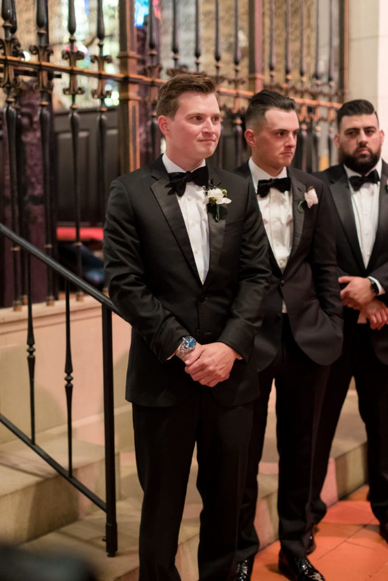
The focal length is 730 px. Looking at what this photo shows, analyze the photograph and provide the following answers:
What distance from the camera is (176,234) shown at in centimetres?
212

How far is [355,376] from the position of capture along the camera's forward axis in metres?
3.20

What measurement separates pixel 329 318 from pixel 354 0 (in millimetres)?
2944

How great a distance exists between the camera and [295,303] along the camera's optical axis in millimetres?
2639

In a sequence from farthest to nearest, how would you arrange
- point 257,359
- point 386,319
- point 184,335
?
point 386,319, point 257,359, point 184,335

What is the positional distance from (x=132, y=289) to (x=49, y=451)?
1212 millimetres

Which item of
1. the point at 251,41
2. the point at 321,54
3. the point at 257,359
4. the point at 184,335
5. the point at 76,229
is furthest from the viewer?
the point at 321,54

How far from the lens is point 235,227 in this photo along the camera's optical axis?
87.1 inches

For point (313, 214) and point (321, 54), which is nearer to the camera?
point (313, 214)

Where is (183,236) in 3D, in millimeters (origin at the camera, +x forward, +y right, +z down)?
(2121, -31, -157)

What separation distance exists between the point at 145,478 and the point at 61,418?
1.27 m

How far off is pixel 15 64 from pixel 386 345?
198cm

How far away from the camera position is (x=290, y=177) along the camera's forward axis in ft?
8.80

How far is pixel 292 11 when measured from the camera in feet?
22.2

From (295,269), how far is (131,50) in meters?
1.66

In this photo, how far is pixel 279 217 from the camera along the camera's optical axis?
2.63 m

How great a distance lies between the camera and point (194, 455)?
3.62 meters

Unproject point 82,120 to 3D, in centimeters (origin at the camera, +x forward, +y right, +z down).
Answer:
(649, -98, -151)

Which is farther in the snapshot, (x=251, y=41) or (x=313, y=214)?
(x=251, y=41)

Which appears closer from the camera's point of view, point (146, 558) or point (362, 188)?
point (146, 558)

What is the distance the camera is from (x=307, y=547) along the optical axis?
2.89 meters

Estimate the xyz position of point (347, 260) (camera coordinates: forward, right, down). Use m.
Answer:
(3.04, 0.64, -0.13)

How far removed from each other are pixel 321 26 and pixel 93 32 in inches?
86.7
